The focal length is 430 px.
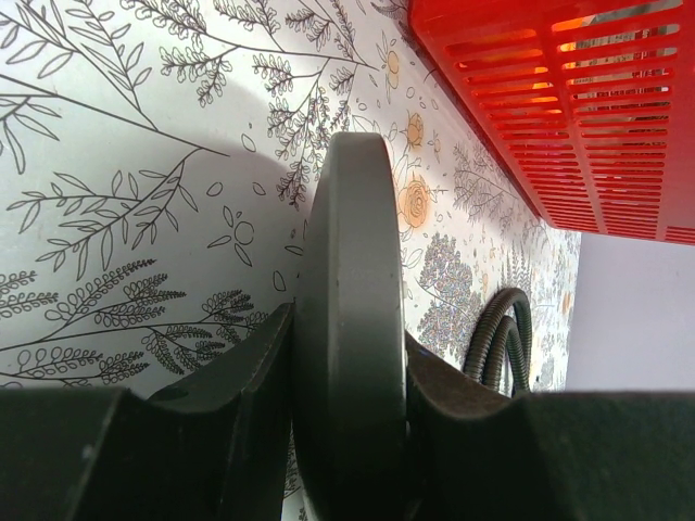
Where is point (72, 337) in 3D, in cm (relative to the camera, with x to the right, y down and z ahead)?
(-6.4, 1.7, 10.0)

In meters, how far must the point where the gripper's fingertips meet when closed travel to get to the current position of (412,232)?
0.104

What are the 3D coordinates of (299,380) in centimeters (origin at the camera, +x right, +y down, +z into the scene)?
(-1.0, 2.8, 10.4)

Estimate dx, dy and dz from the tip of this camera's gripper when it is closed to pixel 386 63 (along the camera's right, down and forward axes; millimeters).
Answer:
(24, -114, 54)

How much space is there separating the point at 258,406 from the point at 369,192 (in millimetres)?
48

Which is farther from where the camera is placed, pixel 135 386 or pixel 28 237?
pixel 135 386

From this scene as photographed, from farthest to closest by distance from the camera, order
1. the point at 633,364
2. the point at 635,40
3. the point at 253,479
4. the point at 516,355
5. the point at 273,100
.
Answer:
1. the point at 633,364
2. the point at 516,355
3. the point at 635,40
4. the point at 273,100
5. the point at 253,479

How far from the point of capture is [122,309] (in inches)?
4.32

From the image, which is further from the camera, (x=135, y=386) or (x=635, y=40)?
(x=635, y=40)

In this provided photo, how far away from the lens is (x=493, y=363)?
0.322m

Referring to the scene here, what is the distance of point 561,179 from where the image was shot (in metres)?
0.339

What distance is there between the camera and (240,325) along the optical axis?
0.467 feet

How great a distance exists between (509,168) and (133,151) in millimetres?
349

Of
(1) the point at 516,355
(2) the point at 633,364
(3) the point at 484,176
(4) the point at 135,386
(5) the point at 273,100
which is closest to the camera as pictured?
(4) the point at 135,386

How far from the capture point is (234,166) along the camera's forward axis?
0.135 meters

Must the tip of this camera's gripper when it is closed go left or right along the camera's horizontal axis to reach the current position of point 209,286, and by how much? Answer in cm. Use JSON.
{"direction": "left", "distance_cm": 3.9}

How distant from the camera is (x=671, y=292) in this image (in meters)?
0.742

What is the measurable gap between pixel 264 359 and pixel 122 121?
0.229 feet

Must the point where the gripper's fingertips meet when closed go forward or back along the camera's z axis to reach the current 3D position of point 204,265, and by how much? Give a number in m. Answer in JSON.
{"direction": "back", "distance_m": 0.020}

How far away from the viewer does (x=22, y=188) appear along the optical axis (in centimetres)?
9.0

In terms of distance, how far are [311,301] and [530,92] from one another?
0.200 m

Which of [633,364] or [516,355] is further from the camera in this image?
[633,364]

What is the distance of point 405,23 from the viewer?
8.48 inches

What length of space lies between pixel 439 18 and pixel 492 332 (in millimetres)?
229

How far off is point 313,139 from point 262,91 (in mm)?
29

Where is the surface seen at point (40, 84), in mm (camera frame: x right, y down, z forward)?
(-65, -39, 92)

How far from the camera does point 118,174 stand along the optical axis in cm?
10.7
